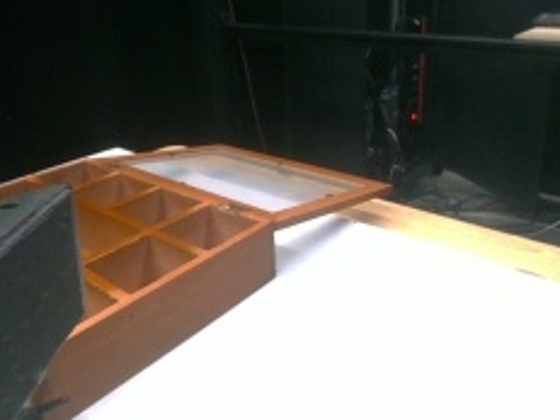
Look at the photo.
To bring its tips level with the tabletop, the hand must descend 17.5 cm.
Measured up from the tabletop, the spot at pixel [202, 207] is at 5.3 cm.
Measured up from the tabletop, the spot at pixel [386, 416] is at 0.0 cm.
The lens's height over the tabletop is 21.6 cm.
